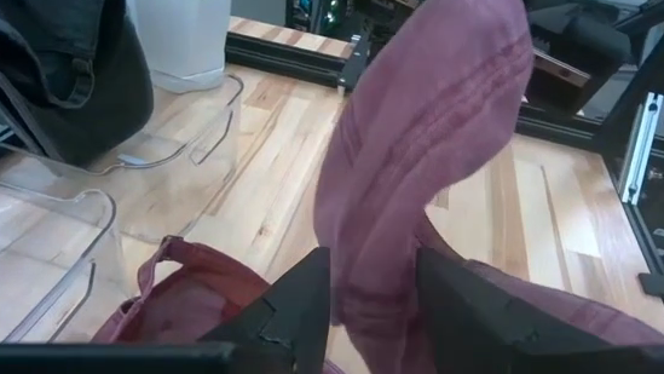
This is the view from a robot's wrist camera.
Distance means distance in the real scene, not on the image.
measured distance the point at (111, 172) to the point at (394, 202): 0.429 m.
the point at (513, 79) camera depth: 0.104 m.
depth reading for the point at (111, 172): 0.444 m.
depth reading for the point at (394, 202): 0.108 m.
